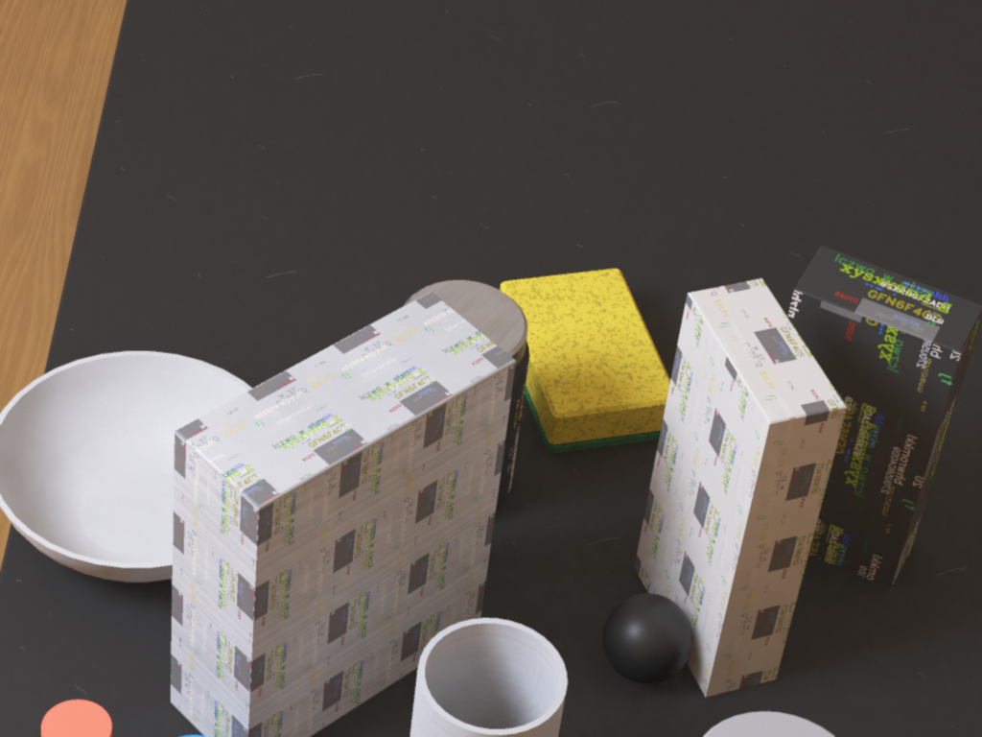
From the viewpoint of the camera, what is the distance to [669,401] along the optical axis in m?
1.307

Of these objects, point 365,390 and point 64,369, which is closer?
point 365,390

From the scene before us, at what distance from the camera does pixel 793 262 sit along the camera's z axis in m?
1.586

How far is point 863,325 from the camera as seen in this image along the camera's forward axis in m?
1.300

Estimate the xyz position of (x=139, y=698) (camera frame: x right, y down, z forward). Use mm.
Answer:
(-173, 162, 1304)

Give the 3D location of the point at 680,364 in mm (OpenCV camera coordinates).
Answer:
(92, -2, 1286)

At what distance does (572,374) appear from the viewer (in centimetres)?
145.4

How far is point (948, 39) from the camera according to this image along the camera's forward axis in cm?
176.3

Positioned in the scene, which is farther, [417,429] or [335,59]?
[335,59]

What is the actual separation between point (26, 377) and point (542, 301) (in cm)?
104.4

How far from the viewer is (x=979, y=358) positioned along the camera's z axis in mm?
1540

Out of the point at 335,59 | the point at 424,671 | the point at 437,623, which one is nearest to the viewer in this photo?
the point at 424,671

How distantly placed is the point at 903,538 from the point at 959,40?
19.79 inches

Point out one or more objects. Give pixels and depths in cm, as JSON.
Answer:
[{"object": "sponge", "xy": [590, 361], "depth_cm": 146.3}]

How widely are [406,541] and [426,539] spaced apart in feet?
0.051

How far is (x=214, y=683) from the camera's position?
4.120 feet

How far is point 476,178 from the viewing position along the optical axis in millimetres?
1614

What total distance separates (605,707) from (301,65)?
0.534 meters
